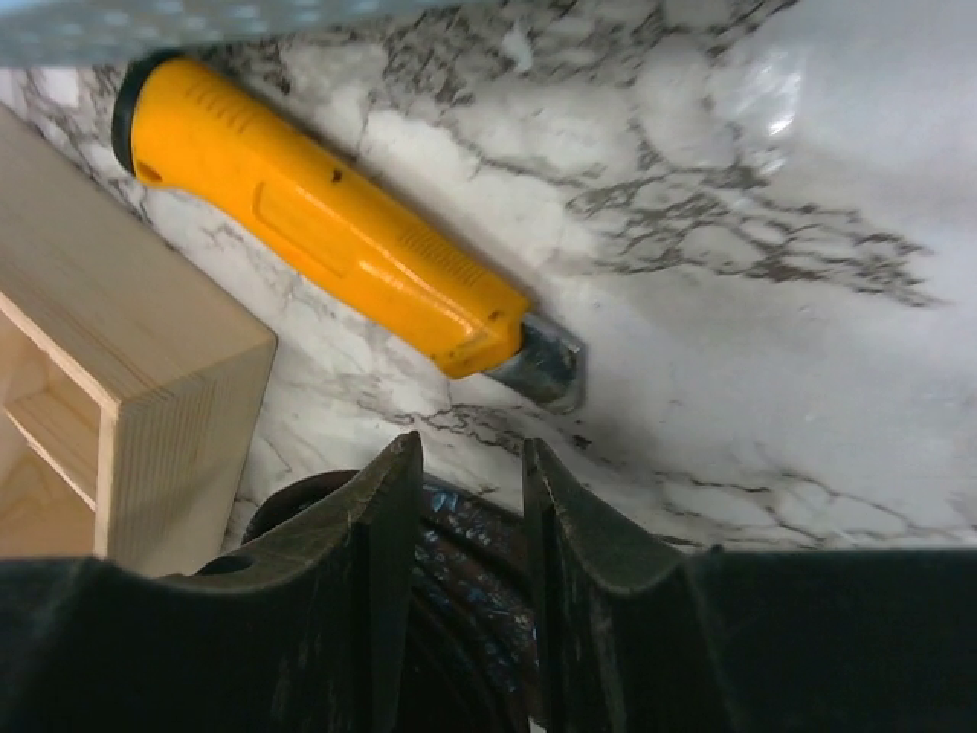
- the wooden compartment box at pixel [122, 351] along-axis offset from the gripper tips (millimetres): 27
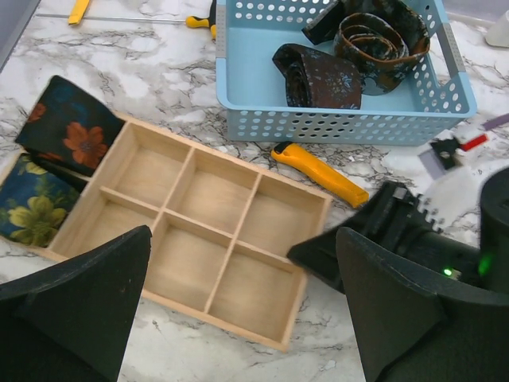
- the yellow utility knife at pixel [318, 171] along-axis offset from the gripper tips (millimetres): 179
